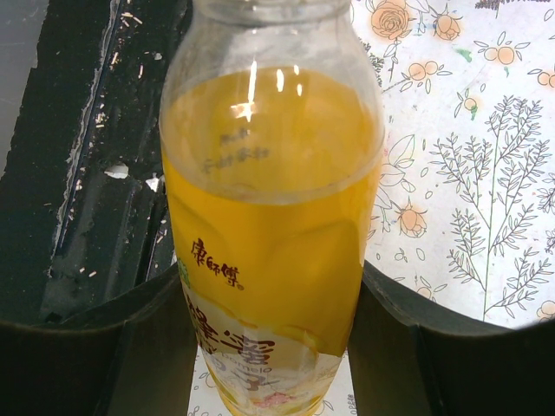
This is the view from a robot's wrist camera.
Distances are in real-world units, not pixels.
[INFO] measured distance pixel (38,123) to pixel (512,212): 34 cm
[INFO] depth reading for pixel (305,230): 7 cm
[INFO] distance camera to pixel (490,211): 22 cm
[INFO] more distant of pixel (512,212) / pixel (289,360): pixel (512,212)
